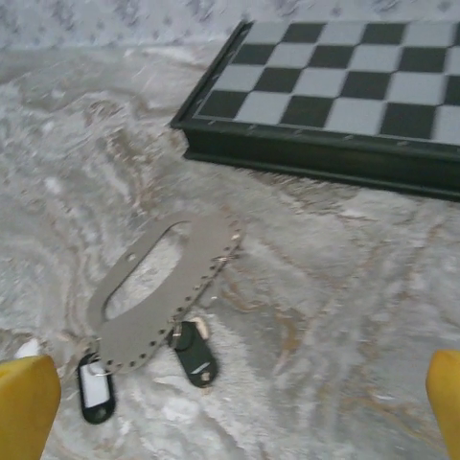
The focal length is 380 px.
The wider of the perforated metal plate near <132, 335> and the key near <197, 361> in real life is the perforated metal plate.
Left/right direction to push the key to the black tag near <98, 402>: left.
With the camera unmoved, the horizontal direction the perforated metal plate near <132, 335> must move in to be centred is right.
